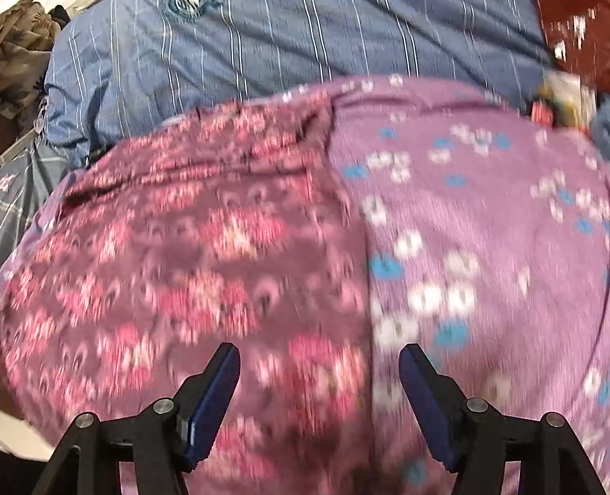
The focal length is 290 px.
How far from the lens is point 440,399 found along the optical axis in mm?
68

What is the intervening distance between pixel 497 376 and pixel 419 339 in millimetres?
51

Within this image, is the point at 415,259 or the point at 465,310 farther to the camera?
the point at 415,259

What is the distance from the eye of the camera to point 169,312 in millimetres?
183

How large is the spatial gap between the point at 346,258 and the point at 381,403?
9.2cm

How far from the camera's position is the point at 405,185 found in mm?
233

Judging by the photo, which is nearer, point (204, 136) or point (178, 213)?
point (178, 213)

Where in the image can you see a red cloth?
(597, 44)

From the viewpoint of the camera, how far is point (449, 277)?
167 mm

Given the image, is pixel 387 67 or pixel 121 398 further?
pixel 387 67

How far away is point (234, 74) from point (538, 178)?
48.9 centimetres

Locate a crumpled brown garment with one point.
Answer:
(11,58)

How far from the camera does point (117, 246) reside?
238 mm

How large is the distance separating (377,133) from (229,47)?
337 mm

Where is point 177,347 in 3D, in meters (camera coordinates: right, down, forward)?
(-0.083, 0.063, 0.168)

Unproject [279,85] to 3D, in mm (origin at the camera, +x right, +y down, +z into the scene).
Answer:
(-46, -283, 456)

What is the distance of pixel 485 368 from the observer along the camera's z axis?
0.126 m

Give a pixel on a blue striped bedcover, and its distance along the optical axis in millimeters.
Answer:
[311, 25], 398 millimeters

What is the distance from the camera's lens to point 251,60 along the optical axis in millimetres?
437

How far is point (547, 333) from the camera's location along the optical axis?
12.7 cm
